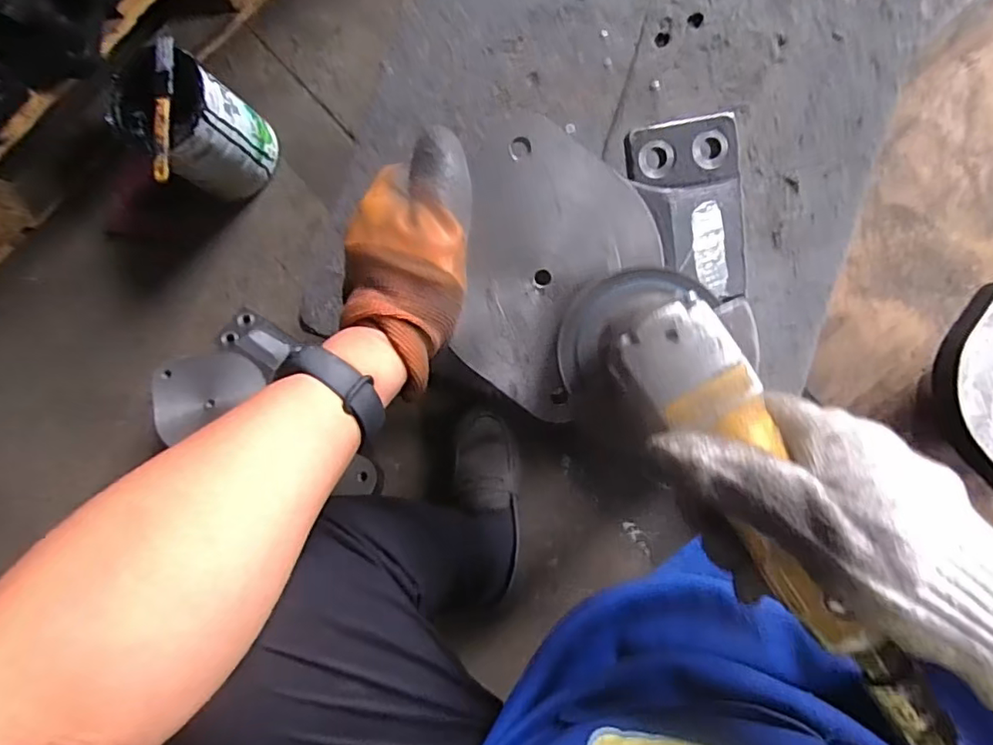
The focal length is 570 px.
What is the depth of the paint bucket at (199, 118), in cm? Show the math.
Edges: (120, 71), (259, 192)
Physical size ≈ 22.6 cm
Apparent size = √((259 − 120)² + (192 − 71)²) = 184 px
Distance from the camera = focal length × physical size ÷ apparent size = 570 × 22.6 ÷ 184 = 70.0 cm
